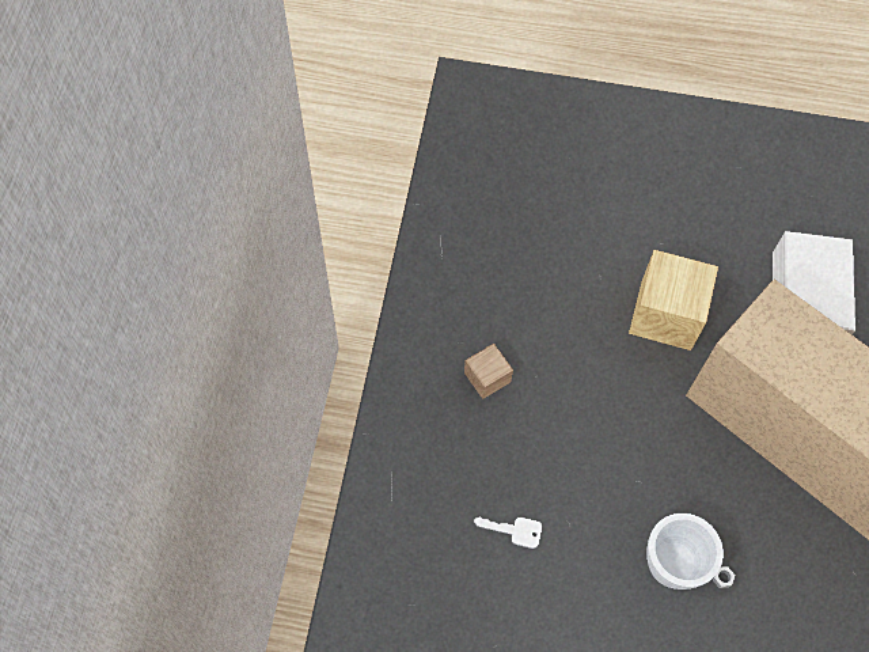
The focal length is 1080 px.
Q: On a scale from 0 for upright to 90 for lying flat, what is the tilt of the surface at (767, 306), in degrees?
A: 90 degrees.
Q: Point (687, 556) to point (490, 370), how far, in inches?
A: 7.6in.
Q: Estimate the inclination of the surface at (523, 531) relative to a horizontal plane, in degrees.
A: 0 degrees.
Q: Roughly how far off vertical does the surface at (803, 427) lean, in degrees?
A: 0 degrees.
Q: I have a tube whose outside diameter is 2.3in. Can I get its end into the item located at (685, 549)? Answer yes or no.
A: No.
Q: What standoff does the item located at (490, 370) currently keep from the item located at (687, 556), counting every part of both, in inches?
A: 6.0in.
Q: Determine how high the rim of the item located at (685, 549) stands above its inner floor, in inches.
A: 1.4in.
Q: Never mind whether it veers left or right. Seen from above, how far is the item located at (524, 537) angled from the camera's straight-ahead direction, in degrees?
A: 78 degrees.
